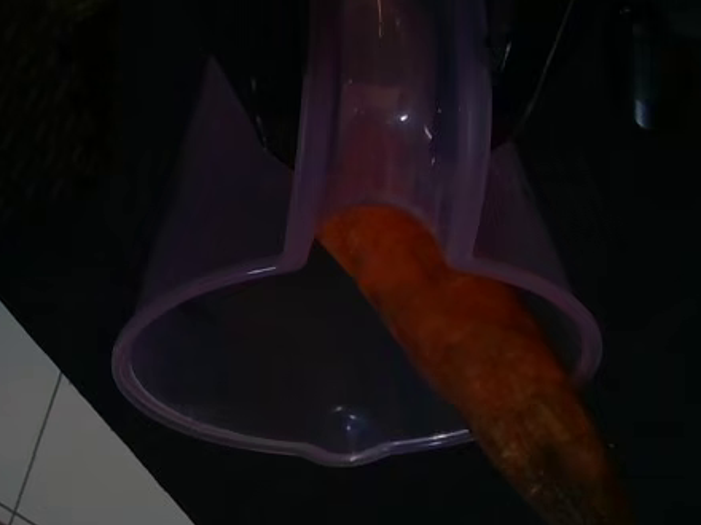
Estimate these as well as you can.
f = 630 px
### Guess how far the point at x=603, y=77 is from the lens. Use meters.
0.629 meters

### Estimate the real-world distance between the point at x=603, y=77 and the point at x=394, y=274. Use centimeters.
60.0 centimeters

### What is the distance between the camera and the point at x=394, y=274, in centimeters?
11.3 centimeters

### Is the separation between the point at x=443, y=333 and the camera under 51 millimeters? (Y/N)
N

